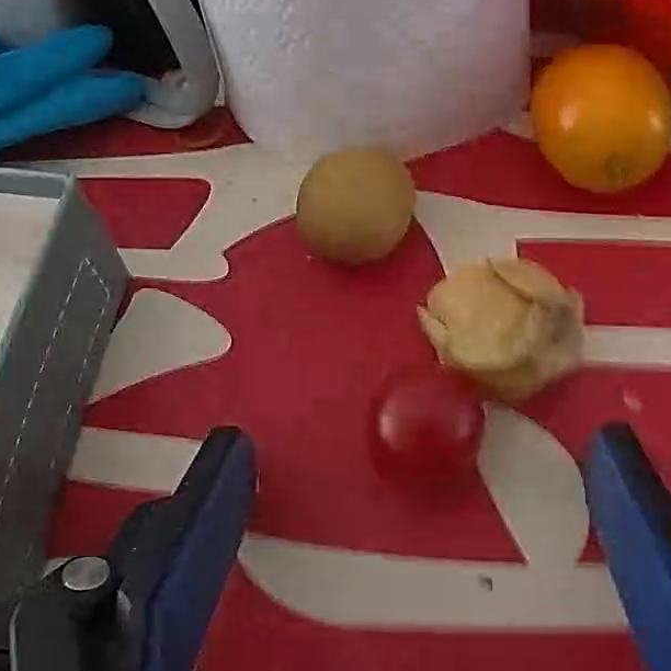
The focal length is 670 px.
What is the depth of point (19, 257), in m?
0.145
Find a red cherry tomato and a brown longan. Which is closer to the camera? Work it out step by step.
Red cherry tomato: at (427, 427), depth ≈ 11.2 cm
Brown longan: at (355, 204), depth ≈ 13.7 cm
Comparison: 11.2 < 13.7
Closer to the camera: red cherry tomato
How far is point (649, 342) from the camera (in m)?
0.138
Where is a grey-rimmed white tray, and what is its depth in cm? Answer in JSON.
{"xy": [41, 355], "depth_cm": 11.4}
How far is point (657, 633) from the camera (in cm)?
7.5
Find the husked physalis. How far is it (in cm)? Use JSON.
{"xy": [507, 328], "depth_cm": 11.6}
